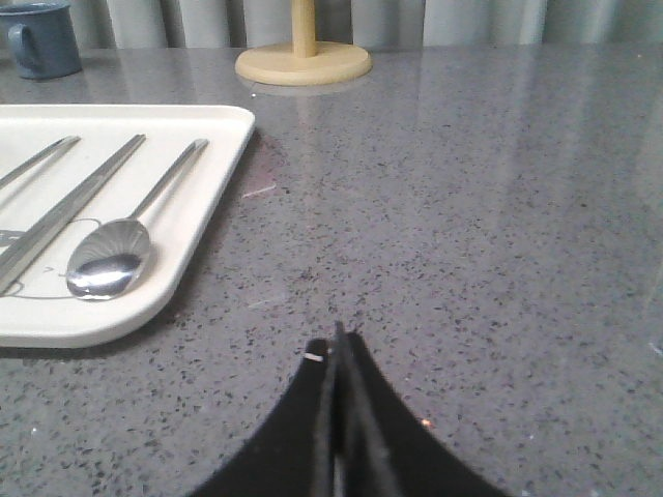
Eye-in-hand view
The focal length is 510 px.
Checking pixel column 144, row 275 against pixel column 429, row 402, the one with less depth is pixel column 429, row 402.
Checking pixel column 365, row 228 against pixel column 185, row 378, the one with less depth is pixel column 185, row 378.
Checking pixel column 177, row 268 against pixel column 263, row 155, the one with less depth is pixel column 177, row 268.
